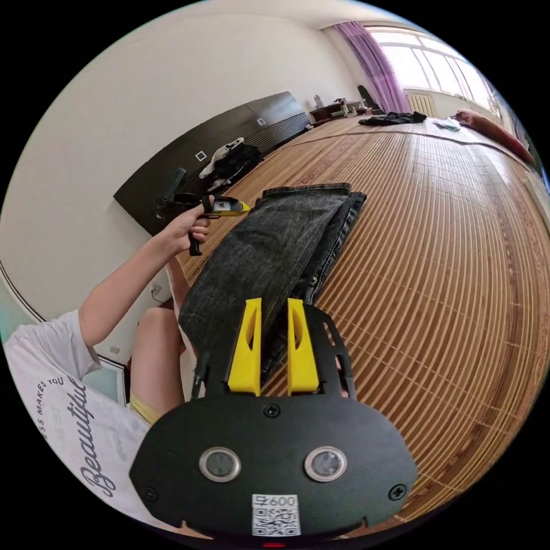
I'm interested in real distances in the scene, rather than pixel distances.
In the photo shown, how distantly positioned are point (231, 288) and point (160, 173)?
151.9cm

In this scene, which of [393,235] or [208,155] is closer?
[393,235]

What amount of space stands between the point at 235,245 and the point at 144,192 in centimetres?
140.6

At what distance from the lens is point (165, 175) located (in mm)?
1061

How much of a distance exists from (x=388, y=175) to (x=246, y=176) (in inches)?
37.39

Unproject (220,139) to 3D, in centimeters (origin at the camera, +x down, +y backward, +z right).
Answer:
(-138.7, -116.5, -54.0)

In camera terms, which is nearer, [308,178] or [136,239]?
[308,178]

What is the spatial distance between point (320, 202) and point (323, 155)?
493mm

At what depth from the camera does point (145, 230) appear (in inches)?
45.06

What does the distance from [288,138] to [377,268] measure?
82.02 inches

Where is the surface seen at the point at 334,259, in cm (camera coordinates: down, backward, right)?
(-3.9, -27.6, 10.6)

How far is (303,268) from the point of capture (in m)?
0.262

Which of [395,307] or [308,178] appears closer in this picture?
[395,307]

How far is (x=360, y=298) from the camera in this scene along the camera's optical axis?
0.745 feet

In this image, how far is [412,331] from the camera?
16.2 cm

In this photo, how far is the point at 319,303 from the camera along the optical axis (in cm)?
25.6

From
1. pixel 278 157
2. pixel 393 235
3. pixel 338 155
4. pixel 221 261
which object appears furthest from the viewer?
pixel 278 157

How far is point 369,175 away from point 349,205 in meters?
0.213

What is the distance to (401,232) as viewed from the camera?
24.4 centimetres

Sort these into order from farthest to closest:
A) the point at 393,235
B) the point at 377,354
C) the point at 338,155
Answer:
the point at 338,155 → the point at 393,235 → the point at 377,354

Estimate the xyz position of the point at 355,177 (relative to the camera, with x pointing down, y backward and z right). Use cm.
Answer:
(-32.1, -40.4, 24.8)

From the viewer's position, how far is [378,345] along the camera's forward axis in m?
0.178

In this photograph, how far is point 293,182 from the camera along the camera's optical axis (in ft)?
1.860
